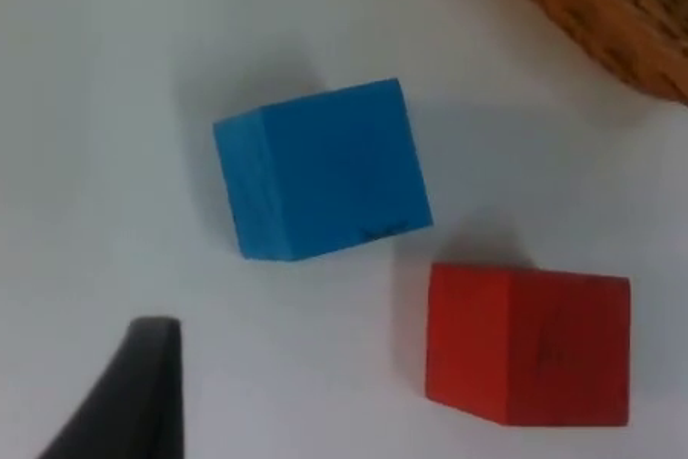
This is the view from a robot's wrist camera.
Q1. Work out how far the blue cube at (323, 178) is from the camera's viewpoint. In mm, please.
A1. 288 millimetres

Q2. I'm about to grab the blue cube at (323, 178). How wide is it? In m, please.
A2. 0.065 metres

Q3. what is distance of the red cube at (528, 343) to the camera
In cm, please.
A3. 30.0 centimetres

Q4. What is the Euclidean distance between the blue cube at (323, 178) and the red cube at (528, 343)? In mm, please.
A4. 86 millimetres

